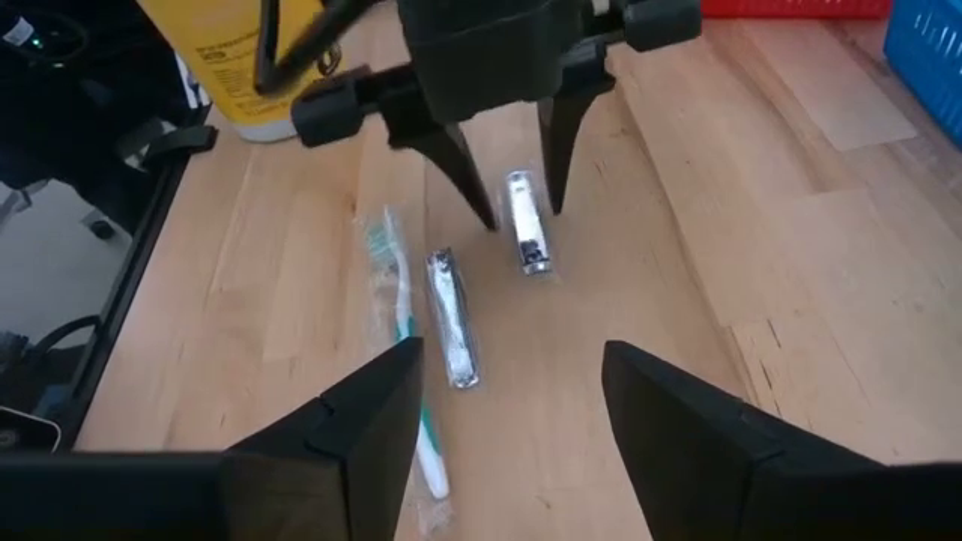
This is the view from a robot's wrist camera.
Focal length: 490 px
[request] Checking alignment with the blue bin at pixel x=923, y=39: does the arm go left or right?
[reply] Right for the blue bin at pixel x=923, y=39.
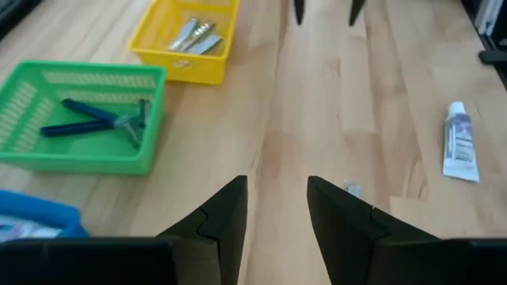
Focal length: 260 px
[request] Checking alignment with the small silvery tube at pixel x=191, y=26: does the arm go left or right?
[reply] Left for the small silvery tube at pixel x=191, y=26.
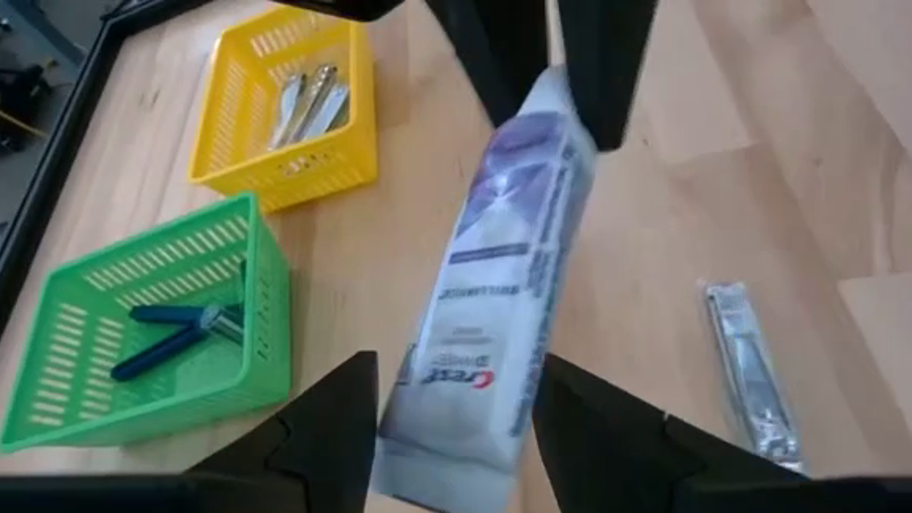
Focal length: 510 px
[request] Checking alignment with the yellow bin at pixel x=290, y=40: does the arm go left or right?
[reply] Left for the yellow bin at pixel x=290, y=40.
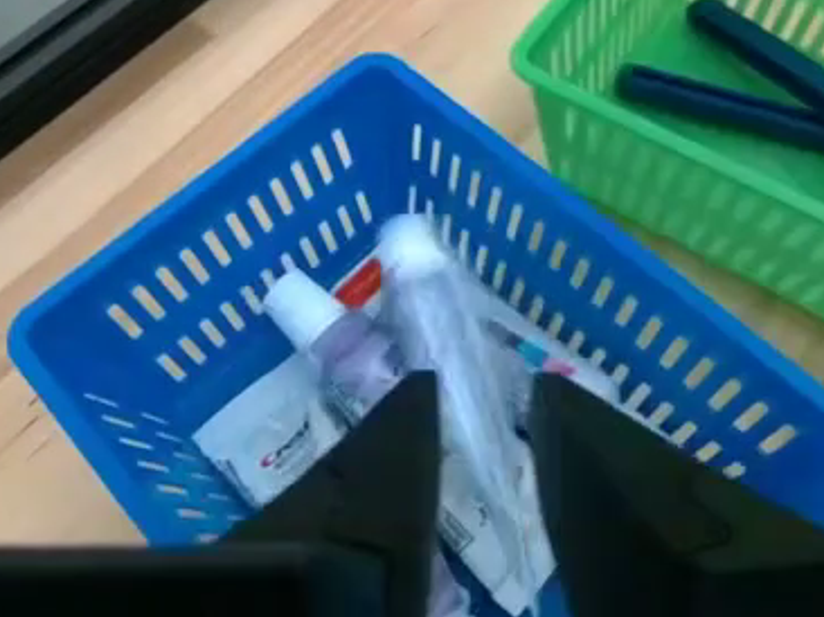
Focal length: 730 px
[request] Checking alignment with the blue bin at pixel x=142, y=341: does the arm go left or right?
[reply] Left for the blue bin at pixel x=142, y=341.
